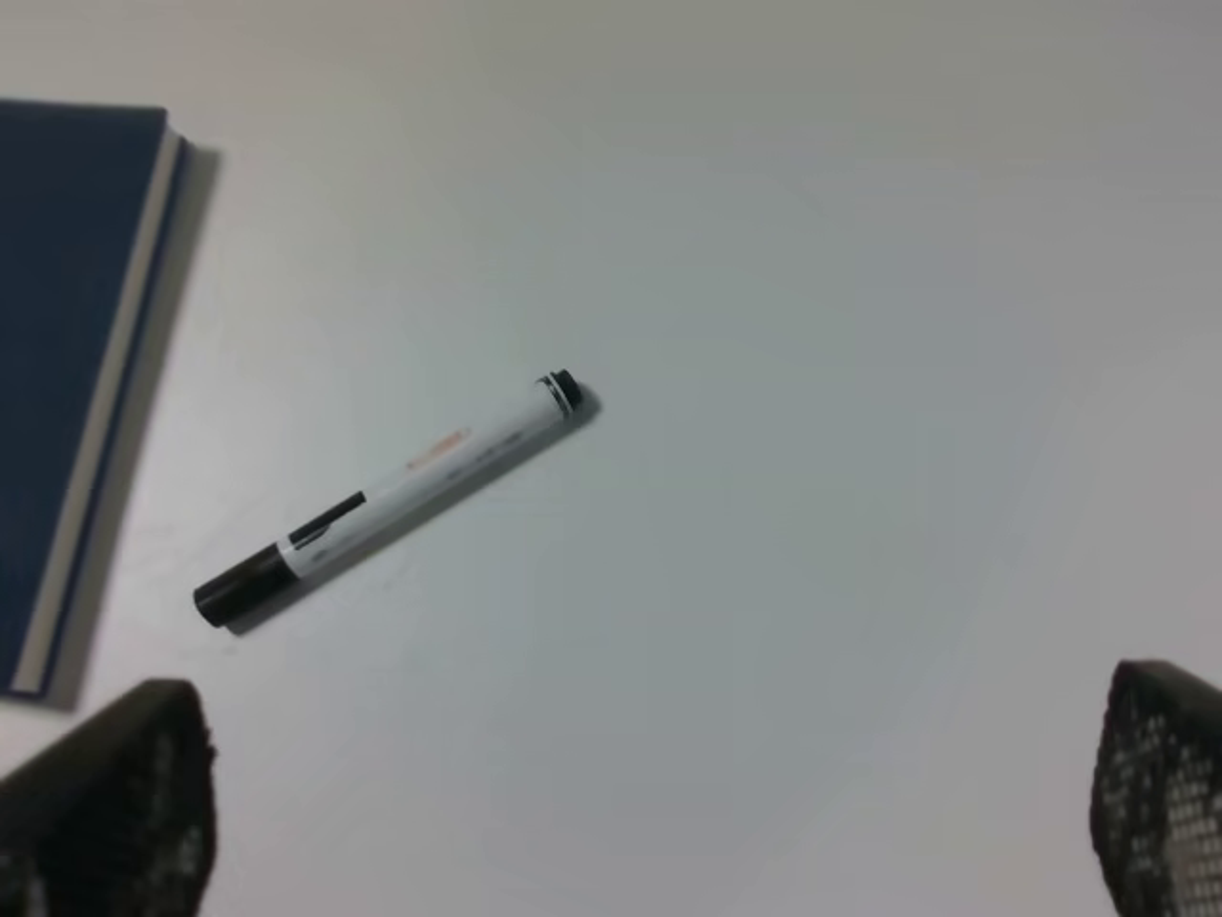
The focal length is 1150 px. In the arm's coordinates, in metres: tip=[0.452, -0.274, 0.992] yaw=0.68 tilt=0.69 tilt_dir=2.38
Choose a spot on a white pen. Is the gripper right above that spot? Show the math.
White pen: pixel (468, 449)
Spot straight below the gripper: (711, 797)
Offset right in the picture: about -0.076 m
Offset up in the picture: about 0.111 m
Picture right, in the arm's axes = (cos(yaw), sin(yaw)) = (cos(0.68), sin(0.68)) = (0.778, 0.629)
Picture up, in the arm's axes = (-sin(yaw), cos(yaw)) = (-0.629, 0.778)
Move = offset right * picture right + offset up * picture up = -0.076 * (0.778, 0.629) + 0.111 * (-0.629, 0.778) = (-0.129, 0.039) m
New position = tip + move = (0.452, -0.274) + (-0.129, 0.039) = (0.323, -0.235) m
Distance to move = sqrt((-0.129)^2 + 0.039^2) = 0.135 m
Lined up (within 0.02 m)? 0.135 >= 0.02, so no
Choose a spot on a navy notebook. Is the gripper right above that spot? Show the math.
Navy notebook: pixel (86, 170)
Spot straight below the gripper: (711, 797)
Offset right in the picture: about -0.211 m
Offset up in the picture: about 0.216 m
Picture right, in the arm's axes = (cos(yaw), sin(yaw)) = (cos(0.68), sin(0.68)) = (0.778, 0.629)
Picture up, in the arm's axes = (-sin(yaw), cos(yaw)) = (-0.629, 0.778)
Move = offset right * picture right + offset up * picture up = -0.211 * (0.778, 0.629) + 0.216 * (-0.629, 0.778) = (-0.300, 0.035) m
New position = tip + move = (0.452, -0.274) + (-0.300, 0.035) = (0.152, -0.239) m
Distance to move = sqrt((-0.300)^2 + 0.035^2) = 0.302 m
Lined up (within 0.02 m)? 0.302 >= 0.02, so no
